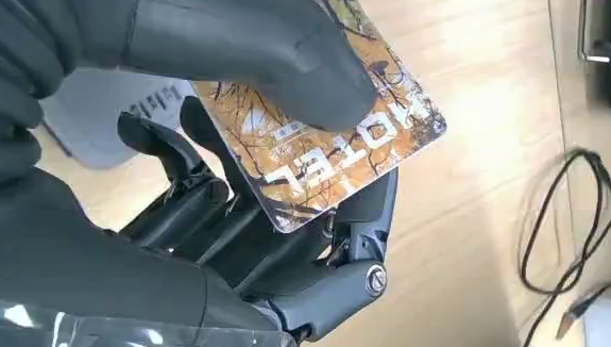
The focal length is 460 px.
distance camera the point at <139, 98>
Options: 21.6 centimetres | 9.9 centimetres
-> 21.6 centimetres
Of the two, the point at <137, 96> and the point at <291, 213>, which one is farther back?
Options: the point at <291, 213> | the point at <137, 96>
-> the point at <137, 96>
Depth of the point at <395, 264> from the viewer?
Options: 33.8 centimetres | 22.7 centimetres | 15.3 centimetres | 50.2 centimetres
-> 33.8 centimetres
Estimate the distance that separates the point at <291, 213> and the point at <137, 96>.
Options: 29.3 centimetres | 12.8 centimetres | 19.3 centimetres | 8.4 centimetres
-> 12.8 centimetres
Between the point at <139, 98> and the point at <395, 264>, how far is it?
Options: 14.4 centimetres | 21.3 centimetres
-> 21.3 centimetres
